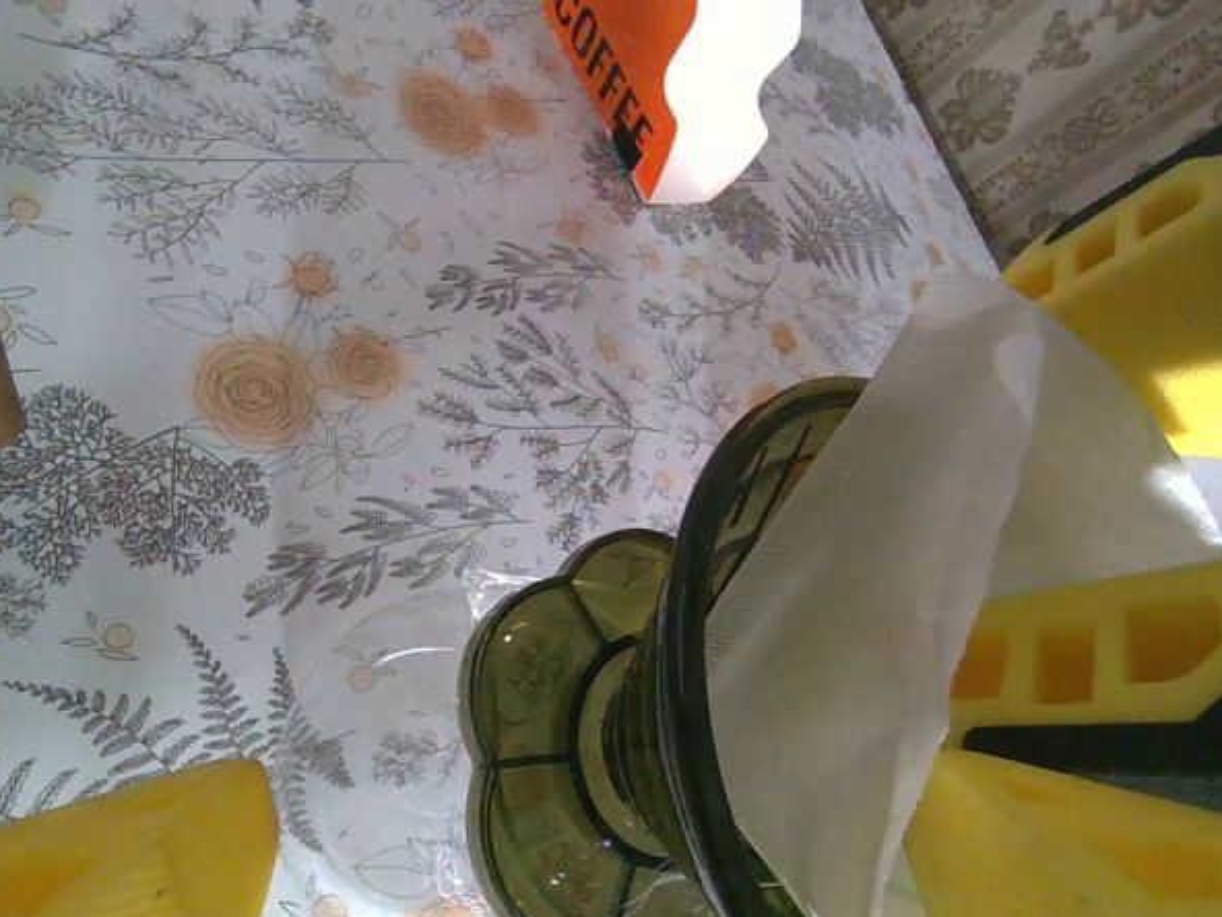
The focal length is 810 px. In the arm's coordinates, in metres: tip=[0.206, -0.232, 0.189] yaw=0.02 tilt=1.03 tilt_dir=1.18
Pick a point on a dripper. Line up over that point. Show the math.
Dripper: pixel (601, 796)
Where the gripper would land: (252, 846)
Gap right in the picture ≈ 0.042 m
Gap up in the picture ≈ 0.006 m
Picture right, in the arm's axes = (cos(yaw), sin(yaw)) = (cos(0.02), sin(0.02)) = (1.000, 0.020)
Picture up, in the arm's axes = (-sin(yaw), cos(yaw)) = (-0.020, 1.000)
Move = gap right · picture right + gap up · picture up = 0.042 · (1.000, 0.020) + 0.006 · (-0.020, 1.000) = (0.042, 0.007) m
Target = tip + move = (0.206, -0.232) + (0.042, 0.007) = (0.248, -0.225) m
Length of the move = √(0.042² + 0.007²) = 0.043 m
Lined up to begin with (within 0.02 m)? 0.043 ≥ 0.02, so no
